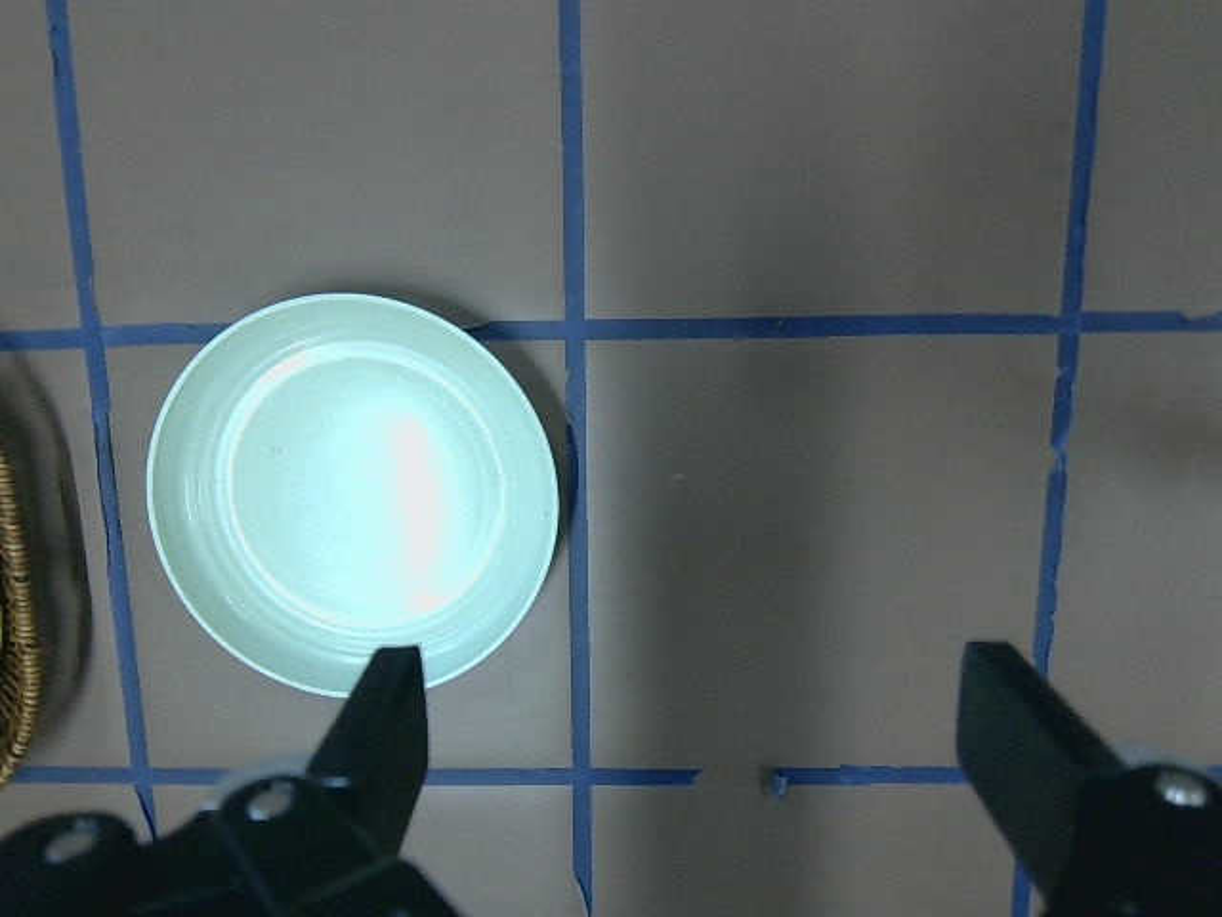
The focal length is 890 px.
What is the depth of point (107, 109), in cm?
41.7
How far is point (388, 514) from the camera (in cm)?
44.5
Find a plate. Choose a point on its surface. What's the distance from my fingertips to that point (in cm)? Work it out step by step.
Where the fingertips would meet: at (690, 671), depth ≈ 15.9 cm
Plate: at (354, 497), depth ≈ 44.4 cm
Forward = object depth - fingertip depth = 44.4 - 15.9 = 28.5 cm
Right of the fingertips ≈ -14.6 cm
Down from the fingertips ≈ -1.7 cm
Distance = sqrt(forward^2 + right^2 + down^2) = sqrt(28.5^2 + (-14.6)^2 + (-1.7)^2) = 32.1 cm
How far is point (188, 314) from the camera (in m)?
0.43
